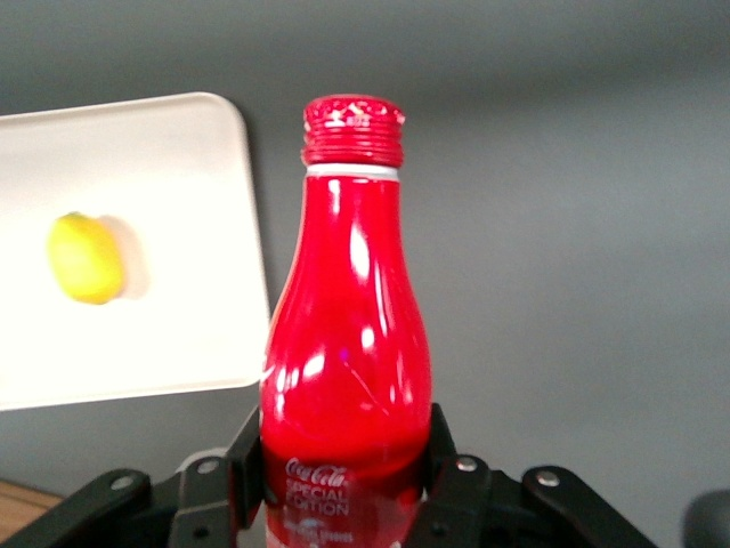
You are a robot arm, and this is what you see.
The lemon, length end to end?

78 mm

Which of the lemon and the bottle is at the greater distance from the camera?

the lemon

